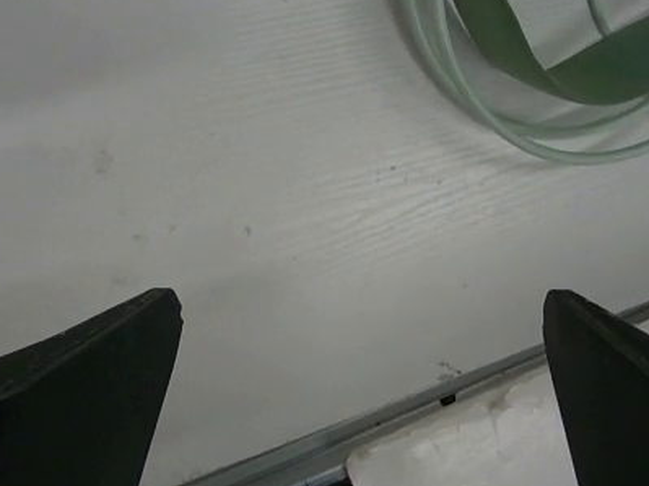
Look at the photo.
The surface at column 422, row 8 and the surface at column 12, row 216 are 0.185 metres apart.
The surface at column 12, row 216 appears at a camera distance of 0.255 metres.
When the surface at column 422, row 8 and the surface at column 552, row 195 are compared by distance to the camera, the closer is the surface at column 422, row 8.
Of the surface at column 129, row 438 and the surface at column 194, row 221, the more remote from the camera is the surface at column 194, row 221.
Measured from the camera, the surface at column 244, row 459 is 0.323 metres away.
